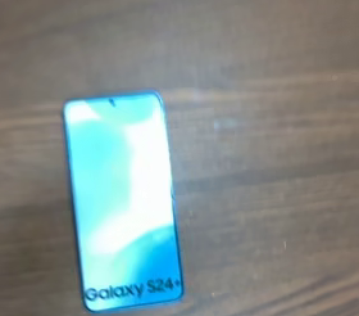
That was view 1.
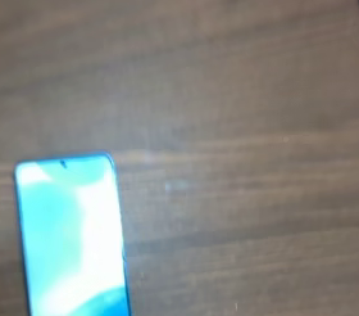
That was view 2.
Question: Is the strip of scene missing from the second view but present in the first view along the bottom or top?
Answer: bottom

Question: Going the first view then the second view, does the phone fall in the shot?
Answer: yes

